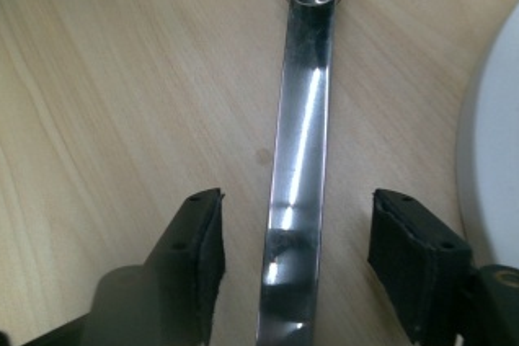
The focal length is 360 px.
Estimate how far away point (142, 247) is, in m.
0.12
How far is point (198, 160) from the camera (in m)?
0.13
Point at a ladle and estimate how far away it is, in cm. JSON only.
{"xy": [296, 186], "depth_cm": 11.8}
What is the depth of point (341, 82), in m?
0.13
